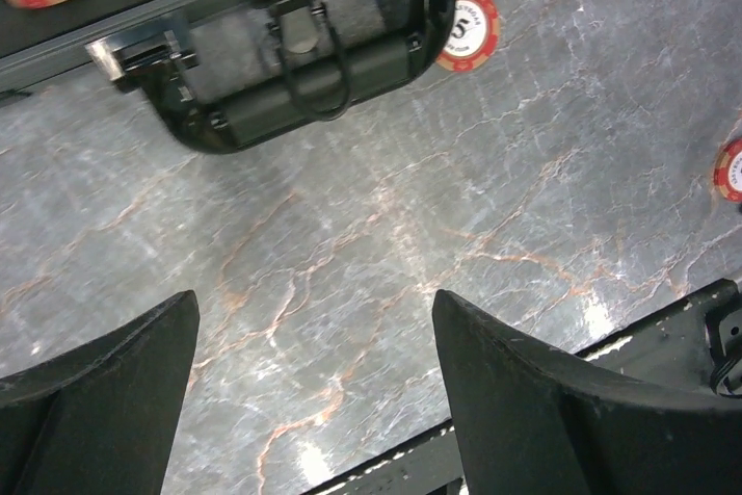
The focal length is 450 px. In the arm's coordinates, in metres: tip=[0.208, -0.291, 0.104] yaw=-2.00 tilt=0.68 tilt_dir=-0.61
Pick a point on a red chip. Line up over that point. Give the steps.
Red chip: at (734, 166)
Spot straight below the gripper: (290, 244)
Error right in the picture ≈ 0.266 m
Error up in the picture ≈ 0.038 m
Picture right, in the arm's axes = (cos(yaw), sin(yaw)) = (cos(-2.00), sin(-2.00)) = (-0.416, -0.909)
Picture up, in the arm's axes = (-sin(yaw), cos(yaw)) = (0.909, -0.416)
Move = error right × picture right + error up × picture up = 0.266 × (-0.416, -0.909) + 0.038 × (0.909, -0.416) = (-0.076, -0.258) m
New position = tip + move = (0.208, -0.291) + (-0.076, -0.258) = (0.132, -0.549) m
Length of the move = √((-0.076)² + (-0.258)²) = 0.269 m
Lined up before the move (within 0.02 m)? 0.269 ≥ 0.02, so no
